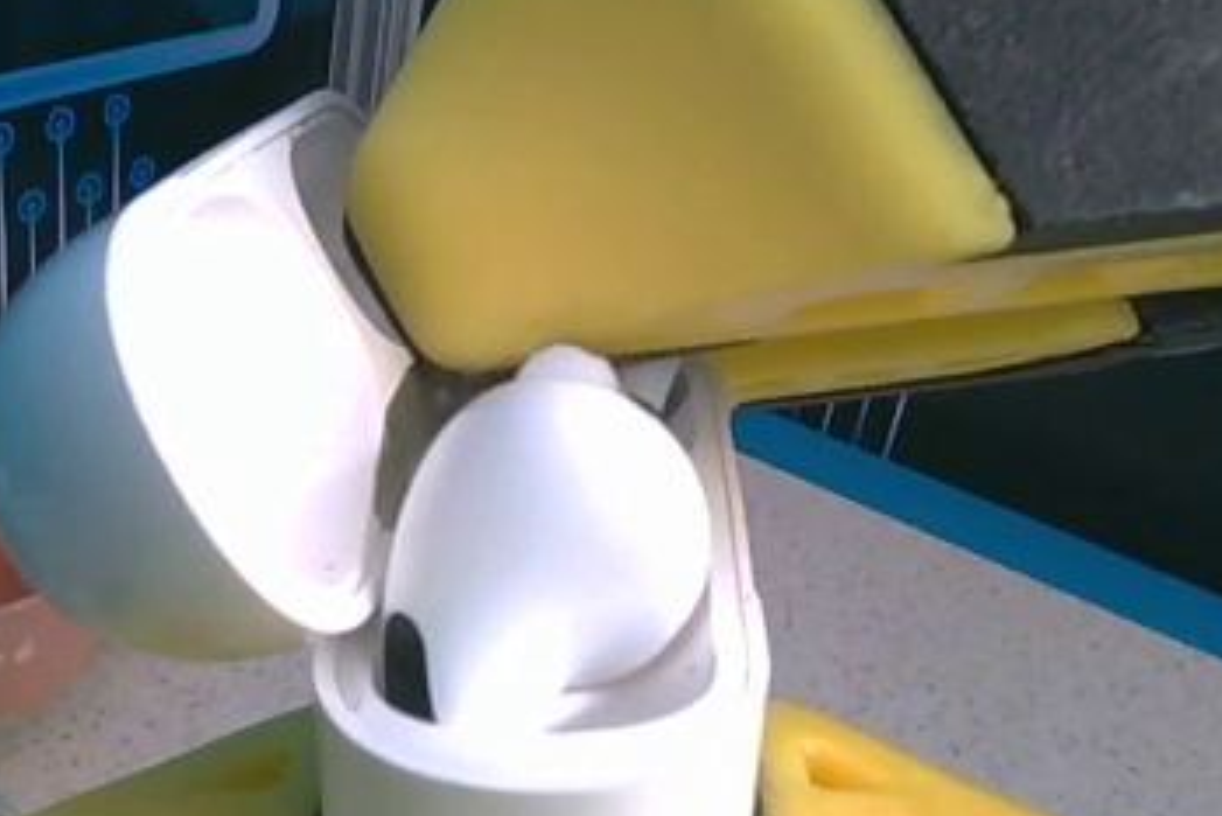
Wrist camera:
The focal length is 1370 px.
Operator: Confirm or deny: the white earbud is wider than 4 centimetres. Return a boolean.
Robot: False
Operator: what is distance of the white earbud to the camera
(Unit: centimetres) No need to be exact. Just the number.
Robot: 7
